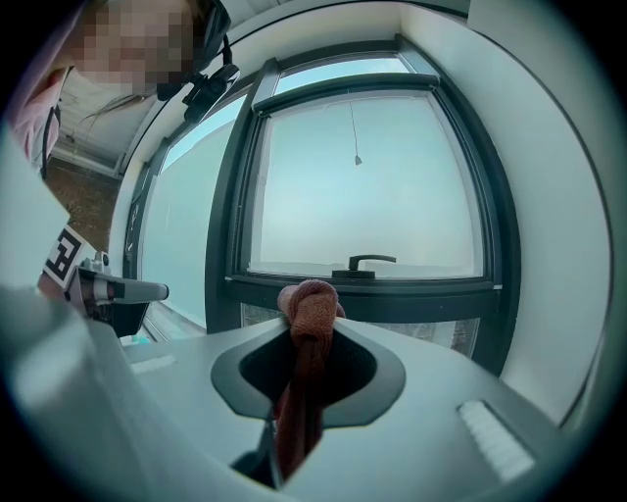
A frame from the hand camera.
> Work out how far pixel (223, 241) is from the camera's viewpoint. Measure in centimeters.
47.2 cm
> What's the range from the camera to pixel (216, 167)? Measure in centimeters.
68.2 cm
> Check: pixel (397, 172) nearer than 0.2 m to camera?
no
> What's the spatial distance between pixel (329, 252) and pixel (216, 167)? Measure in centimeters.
78.8 cm
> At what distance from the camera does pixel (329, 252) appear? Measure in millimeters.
454 mm
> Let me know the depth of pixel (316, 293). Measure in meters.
0.090 m
